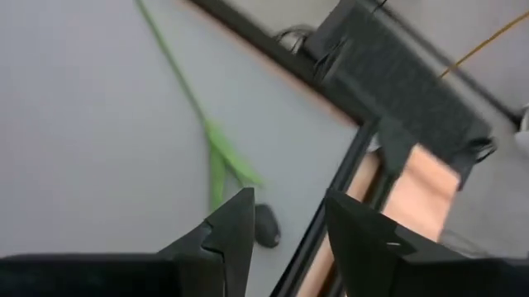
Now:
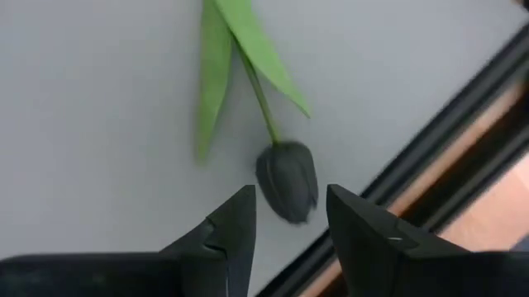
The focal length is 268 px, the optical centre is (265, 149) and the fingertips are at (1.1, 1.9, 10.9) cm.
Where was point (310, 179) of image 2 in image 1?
[273, 220]
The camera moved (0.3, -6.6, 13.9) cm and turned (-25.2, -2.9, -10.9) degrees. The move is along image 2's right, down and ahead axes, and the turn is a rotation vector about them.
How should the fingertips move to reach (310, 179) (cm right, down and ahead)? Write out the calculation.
Same point in image 1: (273, 220)
Lens distortion: small
With the camera's turn undone = (273, 220) rotated by (25.2, 2.9, 10.9) degrees = (284, 102)
Parallax in y = 102 - 179 = -77 px
Pixels from centre = 102 - 149 = -47 px
Depth = (focal length * move down - pixels from centre * move ahead) / parallax = (268 * (-6.6) - (-47) * 13.9) / (-77) = (-1768.8 - (-653.3)) / (-77) = -1115.5 / (-77) = 14.5 cm
Right of the camera = (x - centre x) * depth / focal length = (310 - 265) * 14.5 / 268 = 2.4 cm
Down from the camera = (y - centre y) * depth / focal length = (179 - 149) * 14.5 / 268 = 1.6 cm
From the fingertips = (right, down, depth) - fingertips = (2.4, 1.6, 14.5) - (1.1, 1.9, 10.9) = (1.3, -0.3, 3.6) cm
Between the fingers? no
